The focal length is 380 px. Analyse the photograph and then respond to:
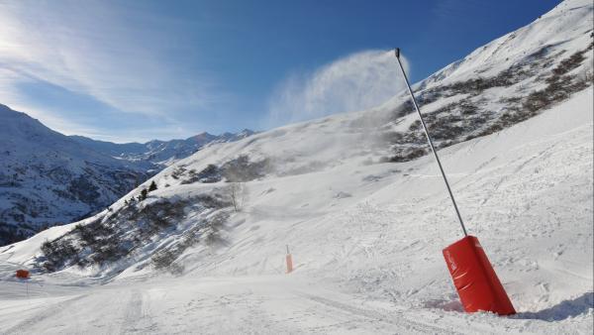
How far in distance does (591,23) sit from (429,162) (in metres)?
54.3

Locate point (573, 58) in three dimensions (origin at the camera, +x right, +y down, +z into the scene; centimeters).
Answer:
(521, -204, 720)

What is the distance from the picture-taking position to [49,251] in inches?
3078

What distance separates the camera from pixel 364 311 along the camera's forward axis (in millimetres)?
9328

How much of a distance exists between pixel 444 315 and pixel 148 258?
187 ft

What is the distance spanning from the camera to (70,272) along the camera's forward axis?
66.4 meters

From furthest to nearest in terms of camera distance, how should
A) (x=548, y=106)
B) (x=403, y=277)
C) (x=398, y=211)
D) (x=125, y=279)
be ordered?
(x=125, y=279), (x=398, y=211), (x=548, y=106), (x=403, y=277)

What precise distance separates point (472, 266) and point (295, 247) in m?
21.4

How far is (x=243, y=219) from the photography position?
56.6 metres

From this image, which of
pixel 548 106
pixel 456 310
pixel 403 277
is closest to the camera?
pixel 456 310

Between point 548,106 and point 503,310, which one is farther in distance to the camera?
point 548,106

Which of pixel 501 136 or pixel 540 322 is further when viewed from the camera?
pixel 501 136

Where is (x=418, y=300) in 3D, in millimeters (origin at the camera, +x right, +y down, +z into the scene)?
(3101, 3404, 9789)

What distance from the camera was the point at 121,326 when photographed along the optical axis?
10.2 meters

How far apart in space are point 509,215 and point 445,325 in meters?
7.74

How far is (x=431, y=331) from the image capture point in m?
7.17

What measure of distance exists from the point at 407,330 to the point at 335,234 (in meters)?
19.7

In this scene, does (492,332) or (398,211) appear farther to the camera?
(398,211)

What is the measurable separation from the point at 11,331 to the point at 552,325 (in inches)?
525

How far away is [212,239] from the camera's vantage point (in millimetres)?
50750

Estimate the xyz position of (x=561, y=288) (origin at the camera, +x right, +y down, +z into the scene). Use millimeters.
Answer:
(5158, 2362, 7457)

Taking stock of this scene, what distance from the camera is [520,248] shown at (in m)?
10.3

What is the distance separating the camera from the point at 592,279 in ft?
21.0
